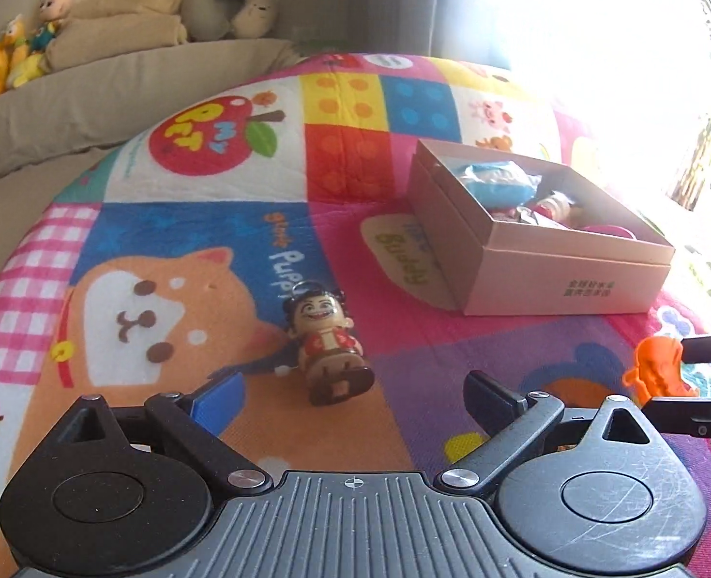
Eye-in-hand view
Q1. Does the gap between the lens and the box at <565, 281> exceed 300 millimetres?
A1. No.

Q2. What's the camera's distance to the colourful play mat at <205, 218>?
A2. Around 289 millimetres.

Q3. the small figure keychain at <327, 346> vs the spot at <546, 280>, which is further away
A3. The spot at <546, 280>.

Q4. Looking at this photo, what's the depth of the spot at <450, 302>?
A4. Around 240 millimetres.

Q5. How far is the spot at <539, 138> from me, looking through this camera?
A5. Around 455 millimetres.

Q6. Checking: how far is the spot at <600, 339> from my camera right now?
A6. Around 218 millimetres.

